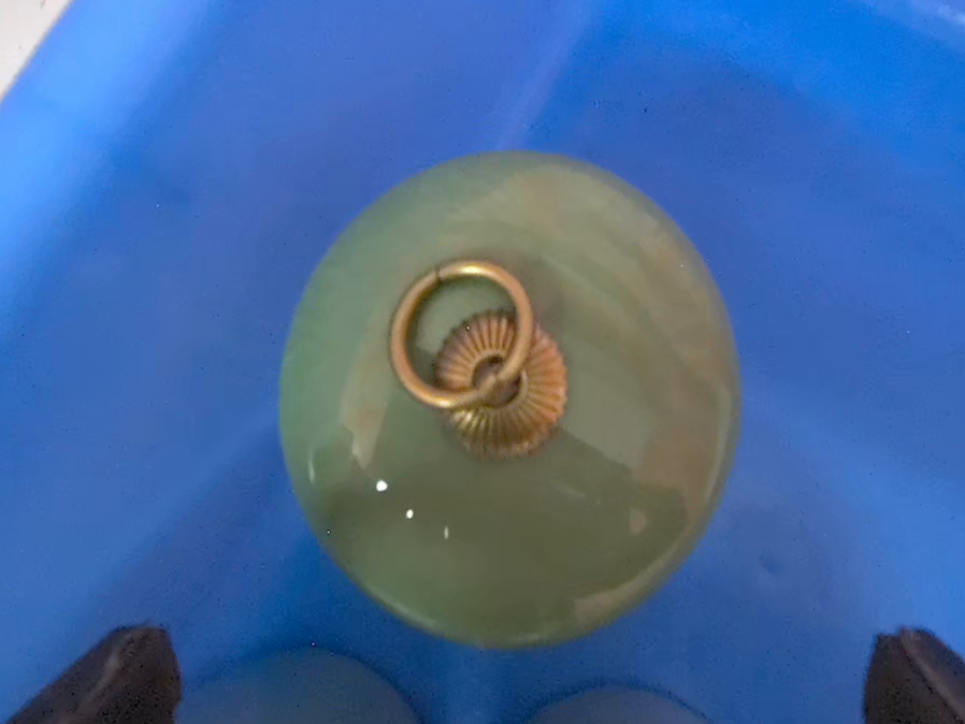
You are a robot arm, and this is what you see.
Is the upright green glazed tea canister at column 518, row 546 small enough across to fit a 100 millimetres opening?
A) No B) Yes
B) Yes
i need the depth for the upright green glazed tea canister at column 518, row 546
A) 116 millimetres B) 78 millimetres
A) 116 millimetres
